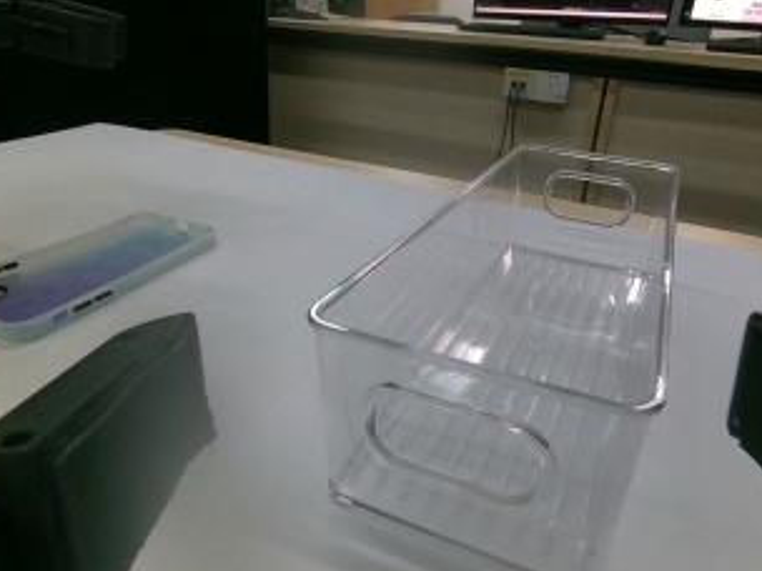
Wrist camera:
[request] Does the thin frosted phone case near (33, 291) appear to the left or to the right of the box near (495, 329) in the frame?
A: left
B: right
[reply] A
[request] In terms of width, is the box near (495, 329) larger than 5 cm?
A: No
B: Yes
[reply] B
